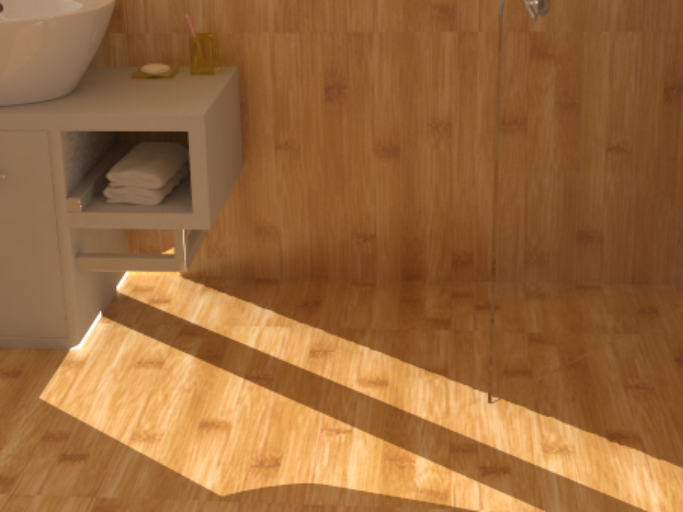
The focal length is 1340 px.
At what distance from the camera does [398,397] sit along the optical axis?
2.89 m

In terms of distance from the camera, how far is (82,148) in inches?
124

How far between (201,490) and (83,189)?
2.89 ft

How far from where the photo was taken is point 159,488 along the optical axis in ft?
8.31

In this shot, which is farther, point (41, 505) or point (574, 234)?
point (574, 234)

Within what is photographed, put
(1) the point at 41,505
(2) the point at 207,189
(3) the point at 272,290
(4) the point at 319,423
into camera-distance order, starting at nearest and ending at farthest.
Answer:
(1) the point at 41,505
(4) the point at 319,423
(2) the point at 207,189
(3) the point at 272,290

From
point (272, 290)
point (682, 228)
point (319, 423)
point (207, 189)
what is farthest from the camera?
point (272, 290)

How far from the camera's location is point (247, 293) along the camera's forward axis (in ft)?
11.4

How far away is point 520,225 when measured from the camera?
272 cm

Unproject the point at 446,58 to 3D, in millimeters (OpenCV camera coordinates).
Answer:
(260, -491, 3343)

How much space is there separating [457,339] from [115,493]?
3.27 ft

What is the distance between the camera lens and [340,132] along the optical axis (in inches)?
135

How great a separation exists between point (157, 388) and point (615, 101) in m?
1.17

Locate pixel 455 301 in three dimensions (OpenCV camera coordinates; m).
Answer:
(0.29, 0.12, 3.41)

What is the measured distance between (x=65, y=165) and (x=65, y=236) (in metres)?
0.16

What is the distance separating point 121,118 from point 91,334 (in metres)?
0.59

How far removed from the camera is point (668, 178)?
3101 millimetres

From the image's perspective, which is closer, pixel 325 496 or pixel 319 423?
pixel 325 496

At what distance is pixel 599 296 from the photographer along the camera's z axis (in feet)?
9.86

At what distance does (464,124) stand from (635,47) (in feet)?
2.04

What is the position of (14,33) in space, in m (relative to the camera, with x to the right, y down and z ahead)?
(-0.71, -0.48, 2.90)

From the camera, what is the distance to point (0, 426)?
2.78 m
